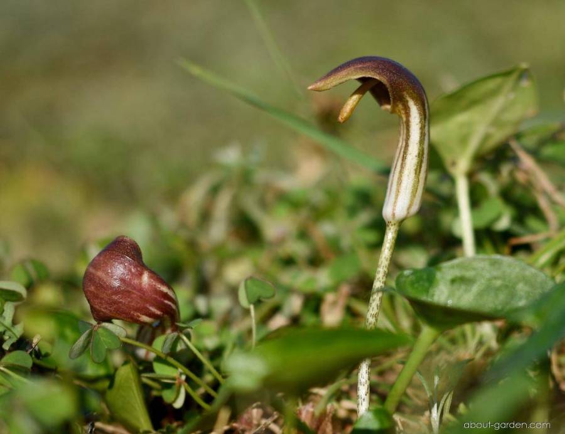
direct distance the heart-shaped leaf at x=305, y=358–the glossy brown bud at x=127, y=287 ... 8 centimeters.
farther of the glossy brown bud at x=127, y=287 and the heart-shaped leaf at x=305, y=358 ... The glossy brown bud.
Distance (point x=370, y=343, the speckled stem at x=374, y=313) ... 5 centimeters.
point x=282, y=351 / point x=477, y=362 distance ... 13 centimeters.
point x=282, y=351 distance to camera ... 22 centimeters.
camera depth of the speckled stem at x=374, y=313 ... 28 centimeters.
